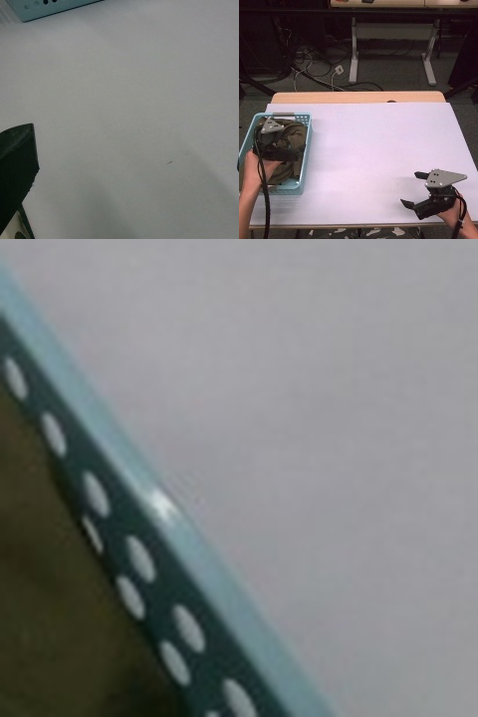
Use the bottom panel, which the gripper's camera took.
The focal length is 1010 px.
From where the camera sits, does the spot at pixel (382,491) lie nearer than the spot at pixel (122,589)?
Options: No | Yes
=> No
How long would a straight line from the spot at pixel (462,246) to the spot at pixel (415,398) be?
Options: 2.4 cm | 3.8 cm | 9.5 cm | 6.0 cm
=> 6.0 cm
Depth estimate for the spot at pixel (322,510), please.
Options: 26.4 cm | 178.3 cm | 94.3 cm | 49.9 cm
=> 26.4 cm
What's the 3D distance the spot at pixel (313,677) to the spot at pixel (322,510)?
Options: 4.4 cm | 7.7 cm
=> 4.4 cm
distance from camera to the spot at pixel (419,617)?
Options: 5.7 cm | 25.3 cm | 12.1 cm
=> 25.3 cm
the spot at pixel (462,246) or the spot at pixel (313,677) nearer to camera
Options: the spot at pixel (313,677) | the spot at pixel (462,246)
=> the spot at pixel (313,677)
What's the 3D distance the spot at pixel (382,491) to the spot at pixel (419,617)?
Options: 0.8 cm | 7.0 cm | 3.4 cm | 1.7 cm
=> 3.4 cm
